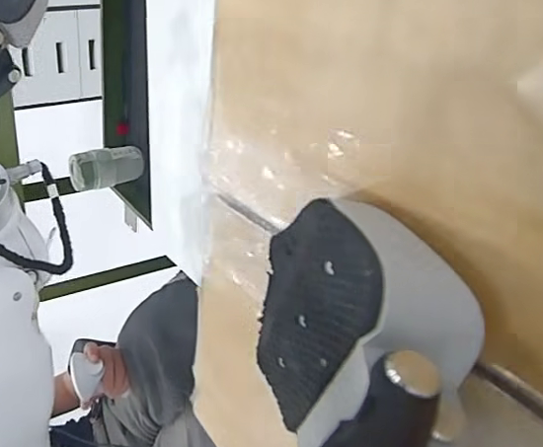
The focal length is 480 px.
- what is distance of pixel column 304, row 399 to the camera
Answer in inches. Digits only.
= 3.6
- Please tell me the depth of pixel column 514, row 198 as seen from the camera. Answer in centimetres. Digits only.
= 8.3
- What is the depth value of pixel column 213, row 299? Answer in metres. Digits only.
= 0.166
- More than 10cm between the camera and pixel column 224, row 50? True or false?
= true
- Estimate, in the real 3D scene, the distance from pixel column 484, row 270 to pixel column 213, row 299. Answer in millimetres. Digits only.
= 96
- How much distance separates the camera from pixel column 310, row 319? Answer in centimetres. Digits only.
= 9.6
